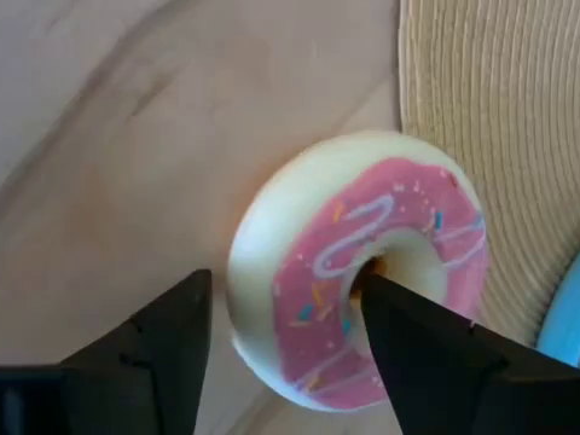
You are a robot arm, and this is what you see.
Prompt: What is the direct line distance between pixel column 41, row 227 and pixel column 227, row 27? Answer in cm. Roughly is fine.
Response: 8

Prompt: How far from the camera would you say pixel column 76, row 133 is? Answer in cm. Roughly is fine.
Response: 10

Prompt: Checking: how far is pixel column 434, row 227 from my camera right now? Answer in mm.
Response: 124

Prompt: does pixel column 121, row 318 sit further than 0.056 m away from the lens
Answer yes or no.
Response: Yes.

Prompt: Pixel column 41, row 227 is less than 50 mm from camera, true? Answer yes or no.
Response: No.

